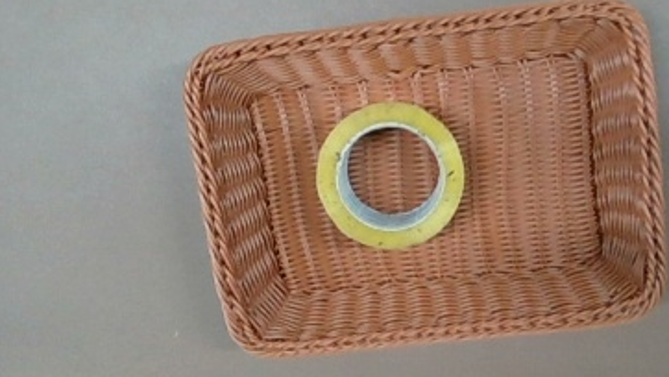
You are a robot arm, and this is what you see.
Query: Smaller in real life: the tape or the brown basket located at column 551, row 243?
Result: the tape
Query: Given that the brown basket located at column 551, row 243 won't move, must the tape go left or right to reach it?
Result: right
